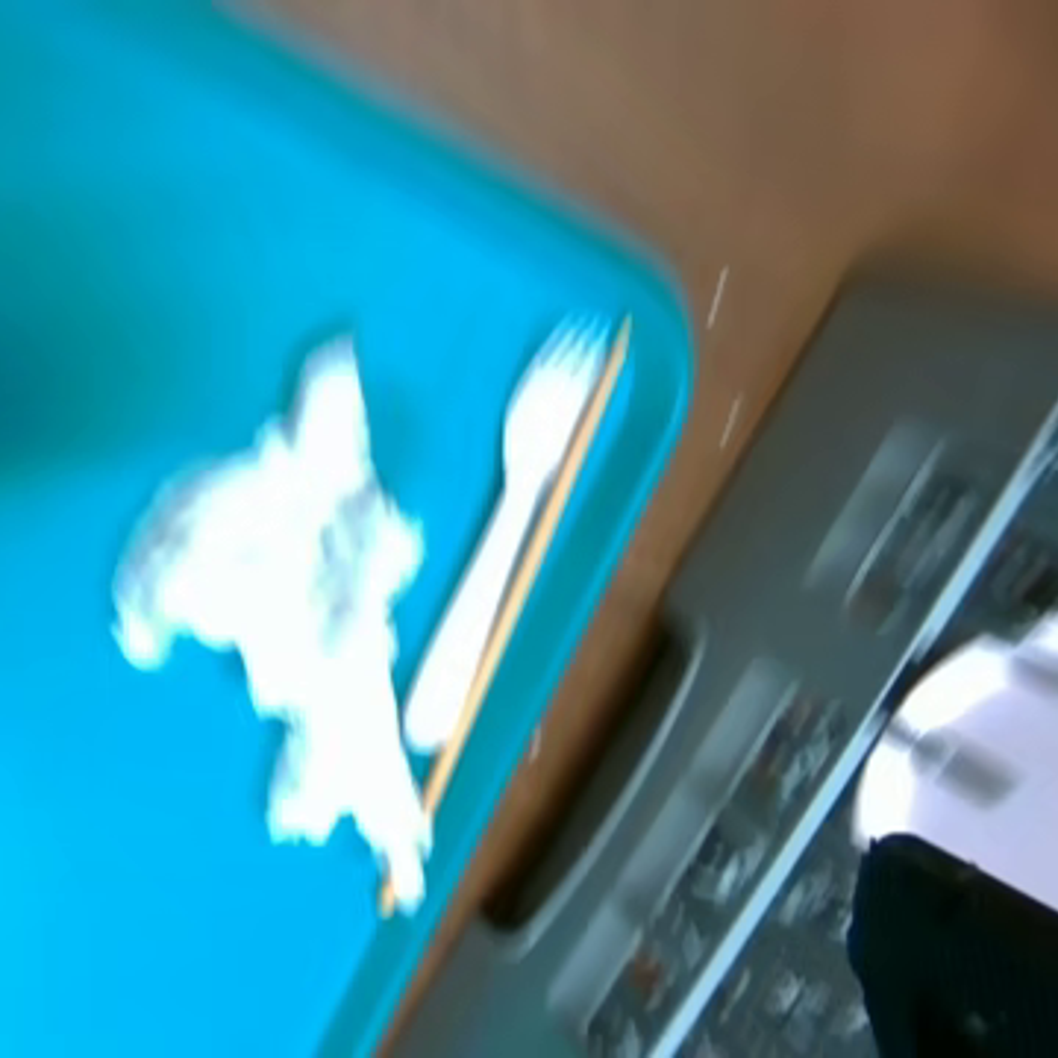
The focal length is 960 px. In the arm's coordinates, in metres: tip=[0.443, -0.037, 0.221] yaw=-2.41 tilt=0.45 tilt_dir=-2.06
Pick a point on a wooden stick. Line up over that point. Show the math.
Wooden stick: at (618, 351)
Where the gripper would land: (99, 434)
Error right in the picture ≈ 0.188 m
Error up in the picture ≈ 0.018 m
Picture right, in the arm's axes = (cos(yaw), sin(yaw)) = (cos(-2.41), sin(-2.41)) = (-0.744, -0.668)
Picture up, in the arm's axes = (-sin(yaw), cos(yaw)) = (0.668, -0.744)
Move = error right * picture right + error up * picture up = 0.188 * (-0.744, -0.668) + 0.018 * (0.668, -0.744) = (-0.128, -0.139) m
Goal = tip + move = (0.443, -0.037) + (-0.128, -0.139) = (0.315, -0.176) m
Distance to move = sqrt((-0.128)^2 + (-0.139)^2) = 0.189 m
Lined up before moving (within 0.02 m)? 0.189 >= 0.02, so no
